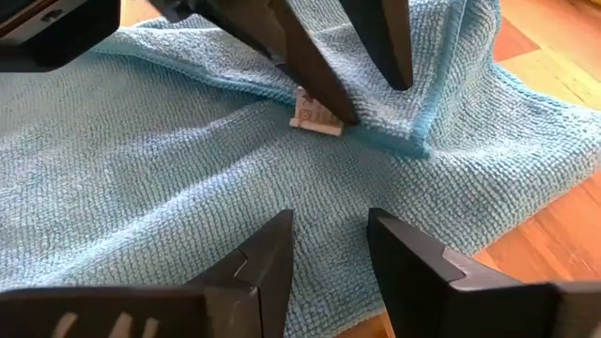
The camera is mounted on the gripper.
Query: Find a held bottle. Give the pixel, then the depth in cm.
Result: I can't see the held bottle here.
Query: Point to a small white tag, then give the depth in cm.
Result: 315,119, 12.9 centimetres
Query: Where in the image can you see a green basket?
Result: There isn't a green basket in this view.
